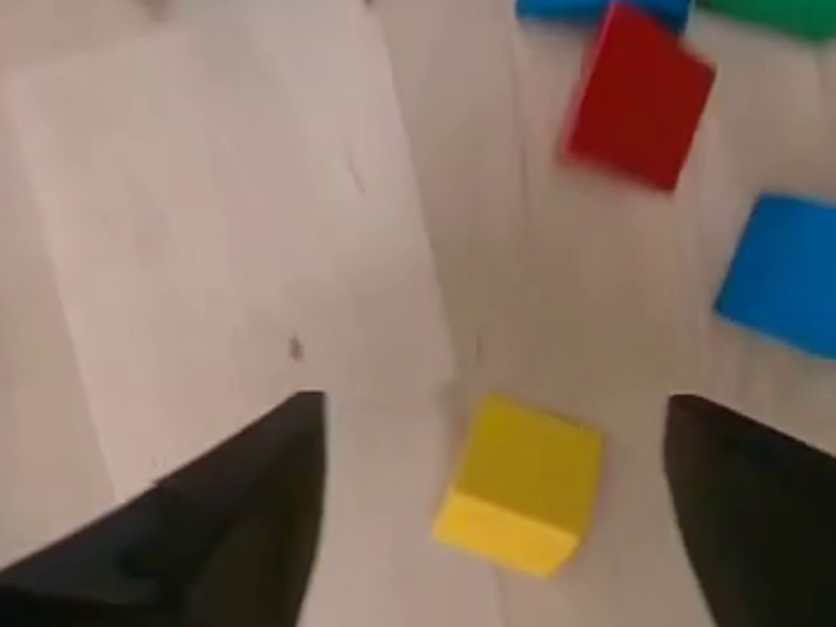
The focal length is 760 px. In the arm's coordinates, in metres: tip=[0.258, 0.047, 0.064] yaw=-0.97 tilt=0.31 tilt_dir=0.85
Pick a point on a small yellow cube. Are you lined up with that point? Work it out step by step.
Small yellow cube: at (517, 487)
Spot straight below the gripper: (504, 363)
Offset right in the picture: about 0.004 m
Offset up in the picture: about -0.027 m
Picture right, in the arm's axes = (cos(yaw), sin(yaw)) = (cos(-0.97), sin(-0.97)) = (0.565, -0.825)
Picture up, in the arm's axes = (-sin(yaw), cos(yaw)) = (0.825, 0.565)
Move = offset right * picture right + offset up * picture up = 0.004 * (0.565, -0.825) + (-0.027) * (0.825, 0.565) = (-0.020, -0.019) m
New position = tip + move = (0.258, 0.047) + (-0.020, -0.019) = (0.238, 0.028) m
Distance to move = sqrt((-0.020)^2 + (-0.019)^2) = 0.028 m
Lined up (within 0.02 m)? 0.028 >= 0.02, so no
